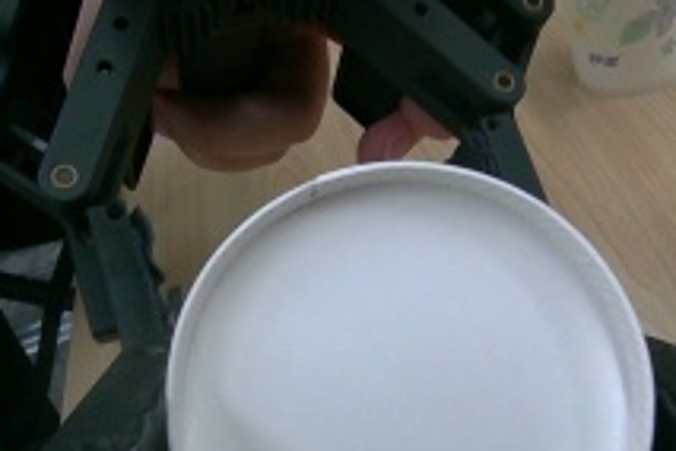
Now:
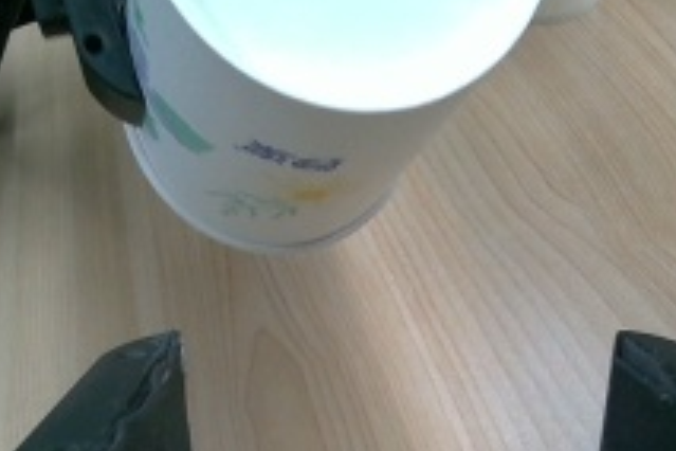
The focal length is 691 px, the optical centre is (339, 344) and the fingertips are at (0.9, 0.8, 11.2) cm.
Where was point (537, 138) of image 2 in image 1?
[618, 220]
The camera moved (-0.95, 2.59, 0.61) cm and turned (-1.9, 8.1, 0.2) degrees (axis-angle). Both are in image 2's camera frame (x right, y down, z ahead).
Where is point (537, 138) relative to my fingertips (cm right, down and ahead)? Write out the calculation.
In image 1: (618, 220)
Lens distortion: small
Without the rotation = (618, 220) rotated by (1.9, -8.1, -0.2) degrees = (511, 202)
Disparity in y = 202 − 138 = 64 px
Pixels from centre = 202 − 344 = -142 px
Depth = (focal length × move down − pixels from centre × move ahead) / disparity = (691 × 2.59 − (-142) × 0.61) / 64 = (1789.69 − (-86.62)) / 64 = 1876.31 / 64 = 29.3 cm
Right of the camera = (x − centre x) × depth / focal length = (537 − 339) × 29.3 / 691 = 8.4 cm
Down from the camera = (y − centre y) × depth / focal length = (138 − 344) × 29.3 / 691 = -8.7 cm
From the fingertips = (right, down, depth) − fingertips = (8.4, -8.7, 29.3) − (0.9, 0.8, 11.2) = (7.5, -9.5, 18.1) cm
Between the fingers? no
